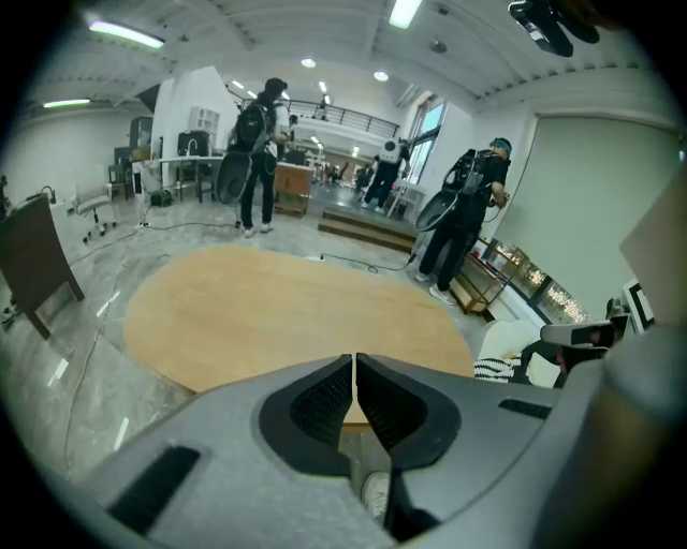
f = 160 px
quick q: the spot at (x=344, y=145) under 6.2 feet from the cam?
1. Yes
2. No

2.

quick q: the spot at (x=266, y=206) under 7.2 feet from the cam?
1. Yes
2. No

1.

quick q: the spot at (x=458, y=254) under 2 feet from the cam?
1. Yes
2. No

2.

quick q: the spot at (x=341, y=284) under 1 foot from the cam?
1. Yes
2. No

2.

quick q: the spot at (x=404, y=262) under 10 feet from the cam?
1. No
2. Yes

2.

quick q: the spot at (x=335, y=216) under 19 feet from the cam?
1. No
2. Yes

2.

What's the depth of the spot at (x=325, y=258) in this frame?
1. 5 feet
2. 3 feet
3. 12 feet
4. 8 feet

1.

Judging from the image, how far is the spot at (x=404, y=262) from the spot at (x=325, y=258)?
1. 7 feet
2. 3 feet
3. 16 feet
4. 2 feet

2.

